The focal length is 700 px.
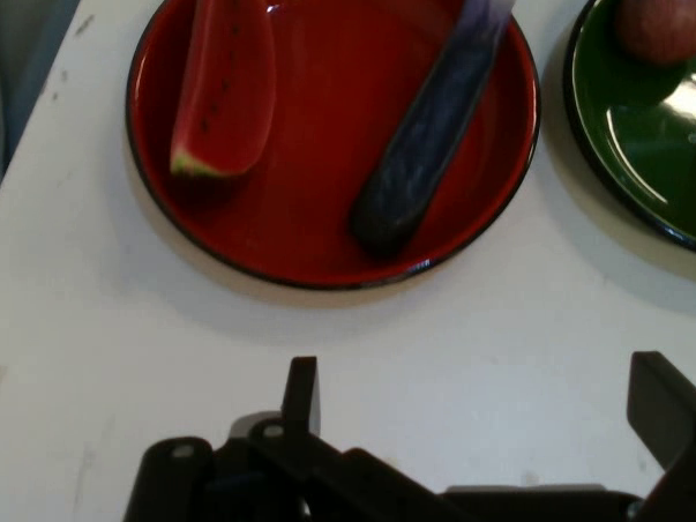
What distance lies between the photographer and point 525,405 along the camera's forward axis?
1.282 ft

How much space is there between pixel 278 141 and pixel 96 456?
21.3 cm

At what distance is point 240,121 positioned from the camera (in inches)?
15.65

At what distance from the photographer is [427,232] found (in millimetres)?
412

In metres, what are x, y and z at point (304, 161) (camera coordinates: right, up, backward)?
(-0.028, 0.063, -0.437)

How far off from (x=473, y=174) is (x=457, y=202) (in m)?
0.021

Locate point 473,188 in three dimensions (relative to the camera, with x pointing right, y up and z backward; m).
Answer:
(0.076, 0.044, -0.421)

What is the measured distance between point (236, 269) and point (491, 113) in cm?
18.6

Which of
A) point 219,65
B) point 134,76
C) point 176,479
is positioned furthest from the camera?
point 134,76

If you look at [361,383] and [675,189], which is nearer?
[361,383]

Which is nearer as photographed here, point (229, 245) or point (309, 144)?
point (229, 245)

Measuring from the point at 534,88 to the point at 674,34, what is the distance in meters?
0.091

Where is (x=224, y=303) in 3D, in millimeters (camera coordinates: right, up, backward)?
(-72, -25, -409)

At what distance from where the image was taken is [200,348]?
400 millimetres

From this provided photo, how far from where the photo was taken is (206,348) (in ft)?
1.313

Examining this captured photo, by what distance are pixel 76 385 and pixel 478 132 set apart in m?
0.280

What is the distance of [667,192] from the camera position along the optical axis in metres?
0.428

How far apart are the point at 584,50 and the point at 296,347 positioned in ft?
0.842

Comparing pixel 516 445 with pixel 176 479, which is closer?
pixel 176 479

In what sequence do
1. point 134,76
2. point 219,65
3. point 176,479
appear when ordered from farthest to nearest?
point 134,76
point 219,65
point 176,479

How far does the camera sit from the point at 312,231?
0.420 meters

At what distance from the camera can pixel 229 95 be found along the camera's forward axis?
1.275 ft

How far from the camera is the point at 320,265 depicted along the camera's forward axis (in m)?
0.410
